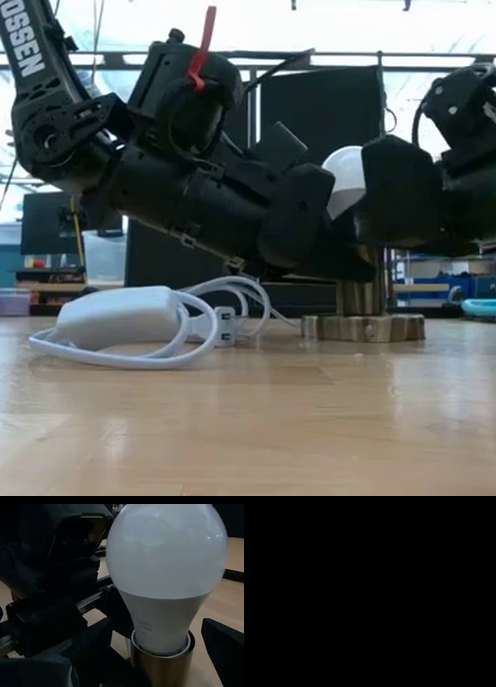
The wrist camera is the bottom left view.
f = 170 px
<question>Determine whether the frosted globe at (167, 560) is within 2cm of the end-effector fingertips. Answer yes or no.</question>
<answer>no</answer>
